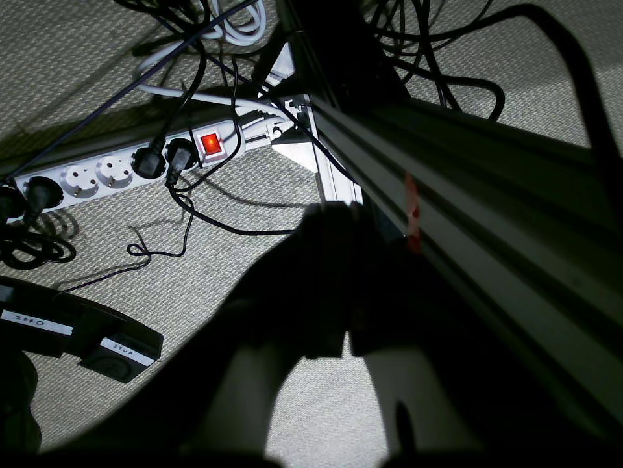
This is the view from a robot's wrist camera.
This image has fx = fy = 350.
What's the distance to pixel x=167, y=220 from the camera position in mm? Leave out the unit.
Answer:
620
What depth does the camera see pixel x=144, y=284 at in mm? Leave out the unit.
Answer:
668
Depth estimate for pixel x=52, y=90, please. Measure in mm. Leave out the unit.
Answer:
526
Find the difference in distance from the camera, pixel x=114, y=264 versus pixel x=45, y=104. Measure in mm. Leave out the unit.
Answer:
102
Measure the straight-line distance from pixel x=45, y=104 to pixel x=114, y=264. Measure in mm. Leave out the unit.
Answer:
266
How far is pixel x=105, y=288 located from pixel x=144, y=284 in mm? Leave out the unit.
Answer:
64
